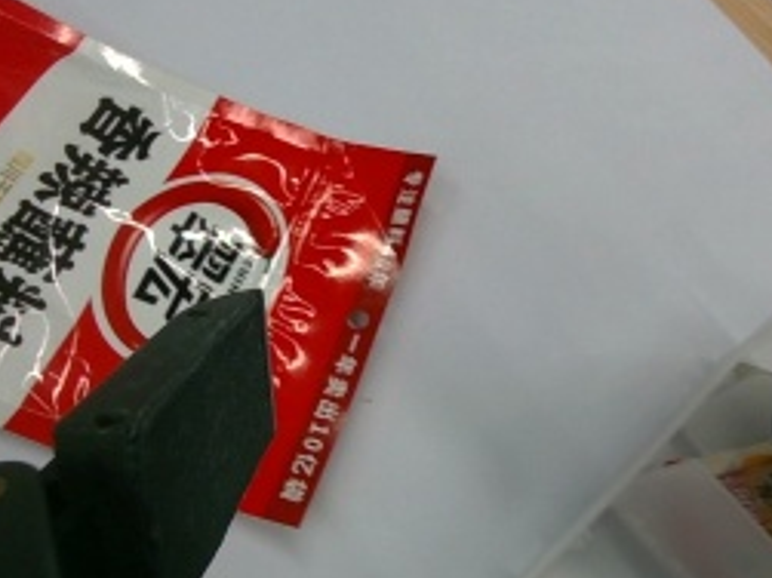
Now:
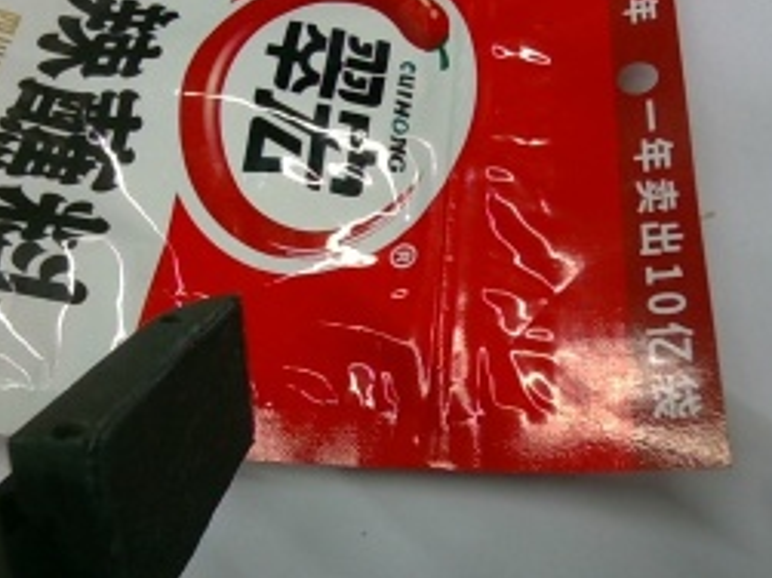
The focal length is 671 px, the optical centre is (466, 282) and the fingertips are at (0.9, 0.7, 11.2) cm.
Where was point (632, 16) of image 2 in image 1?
[371, 282]
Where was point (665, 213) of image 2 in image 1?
[335, 398]
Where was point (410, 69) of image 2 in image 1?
[247, 265]
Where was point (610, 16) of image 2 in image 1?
[361, 276]
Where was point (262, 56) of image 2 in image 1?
[168, 230]
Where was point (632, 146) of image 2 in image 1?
[337, 355]
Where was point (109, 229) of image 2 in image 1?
[45, 307]
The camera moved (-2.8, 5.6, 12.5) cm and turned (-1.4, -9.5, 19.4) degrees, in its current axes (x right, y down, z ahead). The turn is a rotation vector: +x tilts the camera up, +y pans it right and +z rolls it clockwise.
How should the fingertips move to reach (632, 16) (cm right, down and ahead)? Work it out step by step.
Same point in image 1: (371, 282)
Lens distortion: small
Corrected for the turn = (371, 282) rotated by (1.4, 9.5, -19.4) degrees = (483, 279)
Shift in y = 279 - 16 = 263 px
Pixels from centre = 279 - 282 = -3 px
Depth = (focal length × move down - pixels from centre × move ahead) / shift = (671 × 5.6 - (-3) × 12.5) / 263 = (3757.6 - (-37.5)) / 263 = 3795.1 / 263 = 14.4 cm
Right of the camera = (x - centre x) × depth / focal length = (632 - 466) × 14.4 / 671 = 3.6 cm
Down from the camera = (y - centre y) × depth / focal length = (16 - 282) × 14.4 / 671 = -5.7 cm
Offset = (right, down, depth) - fingertips = (3.6, -5.7, 14.4) - (0.9, 0.7, 11.2) = (2.7, -6.4, 3.2) cm
Would closing now pinch that exact spot? no
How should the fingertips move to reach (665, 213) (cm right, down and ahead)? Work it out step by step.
Same point in image 1: (335, 398)
Lens distortion: small
Corrected for the turn = (335, 398) rotated by (1.4, 9.5, -19.4) degrees = (488, 398)
Shift in y = 398 - 213 = 185 px
Pixels from centre = 398 - 282 = 116 px
Depth = (focal length × move down - pixels from centre × move ahead) / shift = (671 × 5.6 - 116 × 12.5) / 185 = (3757.6 - 1450) / 185 = 2307.6 / 185 = 12.5 cm
Right of the camera = (x - centre x) × depth / focal length = (665 - 466) × 12.5 / 671 = 3.7 cm
Down from the camera = (y - centre y) × depth / focal length = (213 - 282) × 12.5 / 671 = -1.3 cm
Offset = (right, down, depth) - fingertips = (3.7, -1.3, 12.5) - (0.9, 0.7, 11.2) = (2.8, -2.0, 1.3) cm
Would closing now pinch that exact spot? no
